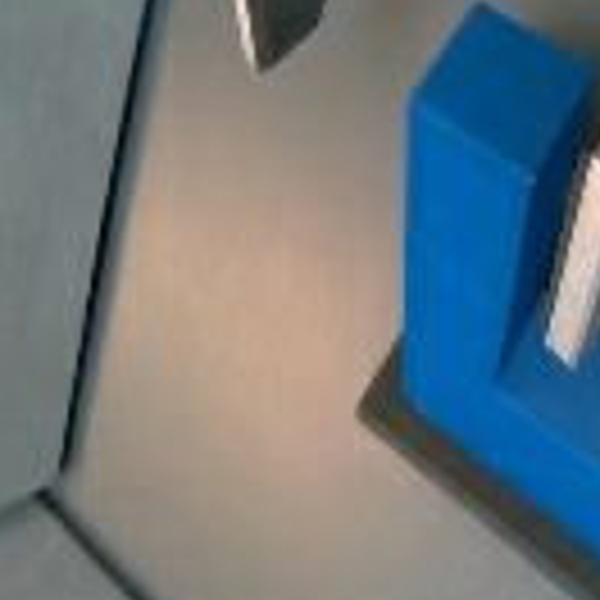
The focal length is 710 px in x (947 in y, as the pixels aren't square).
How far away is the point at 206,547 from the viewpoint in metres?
0.330

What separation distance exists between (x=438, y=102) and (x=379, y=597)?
0.181m

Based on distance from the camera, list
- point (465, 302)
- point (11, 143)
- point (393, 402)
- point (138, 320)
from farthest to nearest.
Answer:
1. point (138, 320)
2. point (11, 143)
3. point (393, 402)
4. point (465, 302)

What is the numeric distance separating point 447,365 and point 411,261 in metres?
0.030

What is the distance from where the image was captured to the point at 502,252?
155mm

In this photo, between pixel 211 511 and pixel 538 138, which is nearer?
pixel 538 138

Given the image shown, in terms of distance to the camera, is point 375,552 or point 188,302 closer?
point 375,552

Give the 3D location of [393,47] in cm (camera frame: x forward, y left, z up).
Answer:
(24.9, -3.3, 6.7)

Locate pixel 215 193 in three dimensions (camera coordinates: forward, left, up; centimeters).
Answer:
(30.0, 3.4, 3.3)

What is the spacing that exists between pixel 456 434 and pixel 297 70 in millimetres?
121

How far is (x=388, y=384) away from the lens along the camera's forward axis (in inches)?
9.17

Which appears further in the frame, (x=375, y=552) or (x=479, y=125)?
(x=375, y=552)

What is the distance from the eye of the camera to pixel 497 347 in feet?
0.579

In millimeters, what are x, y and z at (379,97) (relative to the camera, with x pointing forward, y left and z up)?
(254, -29, 55)

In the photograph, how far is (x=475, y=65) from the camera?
0.151 m

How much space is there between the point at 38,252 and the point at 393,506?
0.582 feet

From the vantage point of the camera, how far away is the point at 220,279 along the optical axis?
0.305m

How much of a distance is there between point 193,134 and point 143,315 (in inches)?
2.75

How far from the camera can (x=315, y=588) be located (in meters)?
0.299

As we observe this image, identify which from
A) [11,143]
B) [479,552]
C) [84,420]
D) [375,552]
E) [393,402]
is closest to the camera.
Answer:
[393,402]

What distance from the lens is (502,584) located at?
252 mm

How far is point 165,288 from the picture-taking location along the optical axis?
32.2 centimetres

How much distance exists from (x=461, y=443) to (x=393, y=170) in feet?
0.260
